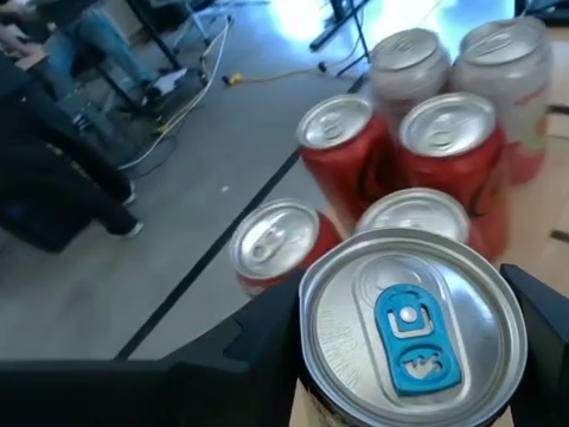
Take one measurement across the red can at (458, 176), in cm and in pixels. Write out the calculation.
Actual size ≈ 5.8 cm
Endpoints: (408, 178), (504, 175)
Size in pixels = √((504 − 408)² + (178 − 175)²) = 96 px
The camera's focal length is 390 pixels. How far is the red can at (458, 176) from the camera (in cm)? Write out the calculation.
Distance from the camera = focal length × actual size / size in pixels = 390 × 5.8 / 96 = 23.6 cm
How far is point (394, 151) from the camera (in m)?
0.278
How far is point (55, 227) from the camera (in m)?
2.331
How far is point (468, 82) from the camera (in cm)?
26.5
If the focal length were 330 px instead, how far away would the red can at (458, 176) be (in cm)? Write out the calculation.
Distance from the camera = focal length × actual size / size in pixels = 330 × 5.8 / 96 = 19.9 cm
